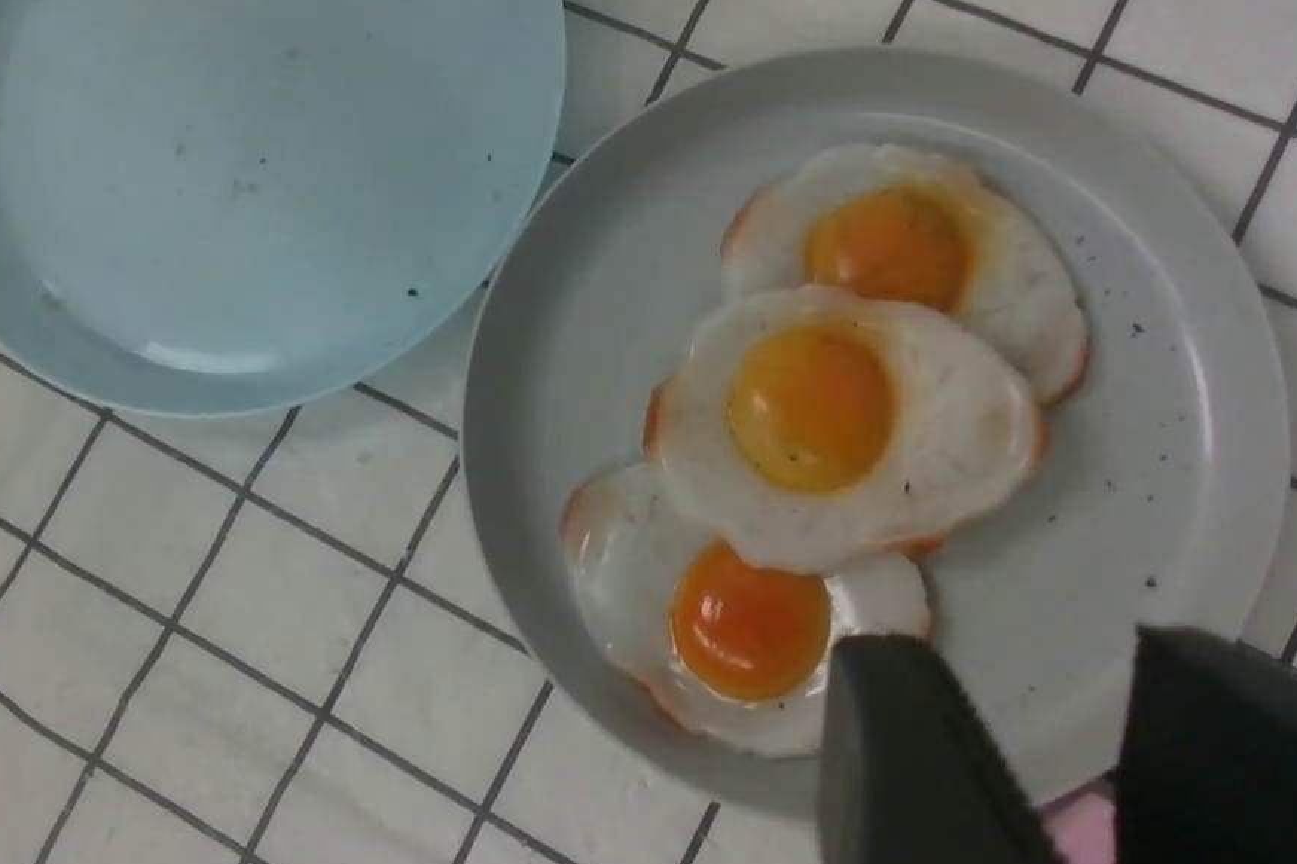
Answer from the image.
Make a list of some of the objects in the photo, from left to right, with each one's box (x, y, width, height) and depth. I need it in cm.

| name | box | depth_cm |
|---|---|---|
| gray plate | [461, 48, 827, 765] | 31.1 |
| fried egg | [561, 464, 370, 293] | 31.4 |
| fried egg | [643, 286, 404, 287] | 31.2 |
| fried egg | [723, 144, 366, 260] | 33.0 |

